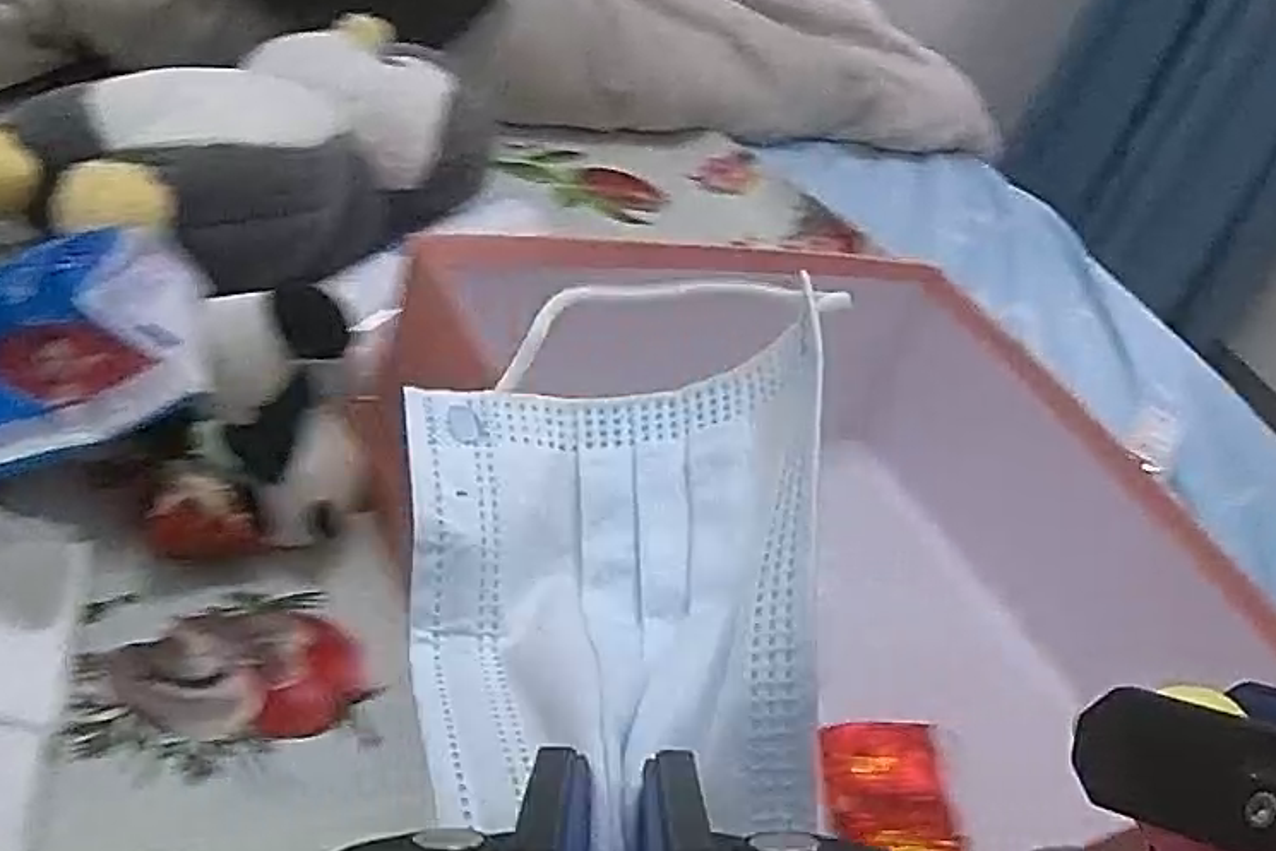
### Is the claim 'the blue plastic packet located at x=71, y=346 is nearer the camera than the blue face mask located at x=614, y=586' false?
yes

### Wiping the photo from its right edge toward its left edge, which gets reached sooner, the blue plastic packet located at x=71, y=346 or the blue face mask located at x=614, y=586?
the blue face mask

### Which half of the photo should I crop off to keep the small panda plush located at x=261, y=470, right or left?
right

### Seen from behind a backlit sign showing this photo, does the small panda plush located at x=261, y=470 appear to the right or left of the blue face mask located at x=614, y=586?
right

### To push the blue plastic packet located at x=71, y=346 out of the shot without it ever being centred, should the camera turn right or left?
right

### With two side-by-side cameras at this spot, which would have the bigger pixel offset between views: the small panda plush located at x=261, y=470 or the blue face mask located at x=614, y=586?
the blue face mask

